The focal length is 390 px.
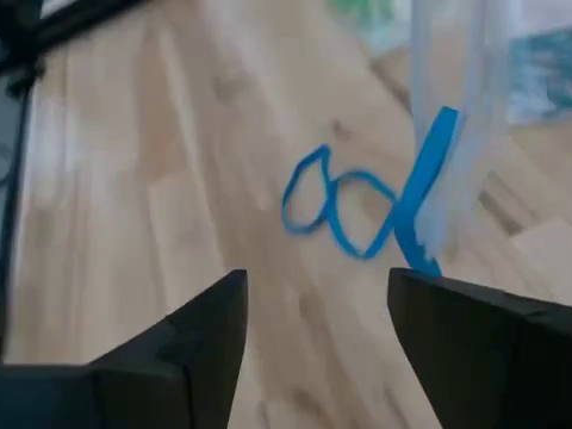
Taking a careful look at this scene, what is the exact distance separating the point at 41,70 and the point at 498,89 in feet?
1.835

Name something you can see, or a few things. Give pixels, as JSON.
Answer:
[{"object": "blue rubber bands", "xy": [358, 215]}]

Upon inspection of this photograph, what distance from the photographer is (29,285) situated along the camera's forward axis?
1.058ft

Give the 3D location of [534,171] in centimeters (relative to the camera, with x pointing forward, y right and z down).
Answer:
(24.6, 15.9, -2.8)

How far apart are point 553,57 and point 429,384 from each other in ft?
0.999

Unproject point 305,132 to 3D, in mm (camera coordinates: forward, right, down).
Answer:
(321, 16, -68)

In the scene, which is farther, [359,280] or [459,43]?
[459,43]

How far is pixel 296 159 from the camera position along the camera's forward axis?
1.014 feet

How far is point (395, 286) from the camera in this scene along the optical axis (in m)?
0.099

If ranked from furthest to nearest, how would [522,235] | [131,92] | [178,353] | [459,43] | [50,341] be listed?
[131,92] → [459,43] → [50,341] → [522,235] → [178,353]

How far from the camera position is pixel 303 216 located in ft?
0.917

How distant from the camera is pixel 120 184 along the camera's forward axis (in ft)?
1.165

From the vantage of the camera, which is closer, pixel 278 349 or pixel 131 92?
pixel 278 349

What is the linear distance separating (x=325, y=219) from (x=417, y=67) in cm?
15.9

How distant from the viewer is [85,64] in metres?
0.499

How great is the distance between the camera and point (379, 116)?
1.009 ft

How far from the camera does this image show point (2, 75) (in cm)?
55.1

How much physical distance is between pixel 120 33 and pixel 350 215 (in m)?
0.438
